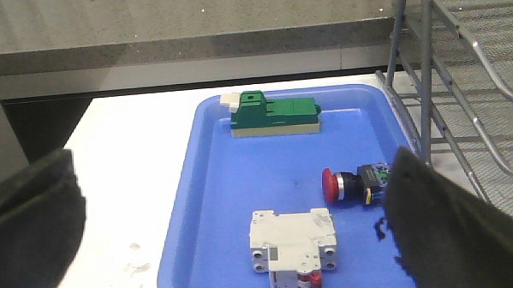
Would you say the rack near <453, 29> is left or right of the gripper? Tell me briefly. I'd say right.
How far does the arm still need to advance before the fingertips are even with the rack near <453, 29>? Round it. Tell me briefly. Estimated 10 inches.
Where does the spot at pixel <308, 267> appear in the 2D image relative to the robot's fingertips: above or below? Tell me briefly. The spot at pixel <308, 267> appears below the robot's fingertips in the 2D image.
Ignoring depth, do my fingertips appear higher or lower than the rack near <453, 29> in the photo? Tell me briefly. In the photo, the fingertips appear lower than the rack near <453, 29>.
